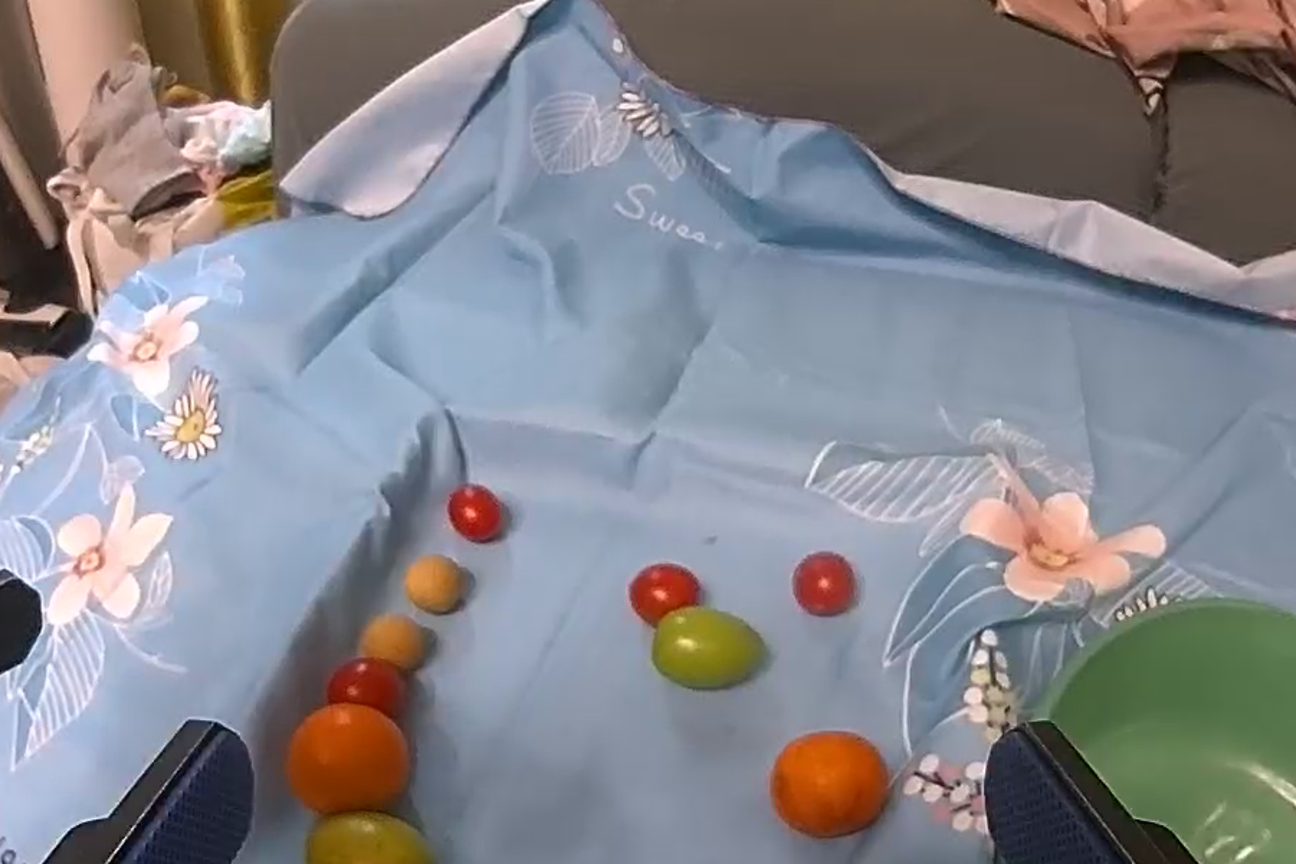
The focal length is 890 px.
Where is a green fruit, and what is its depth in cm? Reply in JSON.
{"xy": [701, 650], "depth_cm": 34.8}
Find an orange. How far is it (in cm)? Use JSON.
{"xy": [829, 779], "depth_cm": 28.9}
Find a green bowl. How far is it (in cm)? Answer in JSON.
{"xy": [1237, 728], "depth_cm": 29.6}
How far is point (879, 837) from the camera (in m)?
0.29
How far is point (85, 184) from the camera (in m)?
0.70
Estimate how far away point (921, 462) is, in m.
0.41
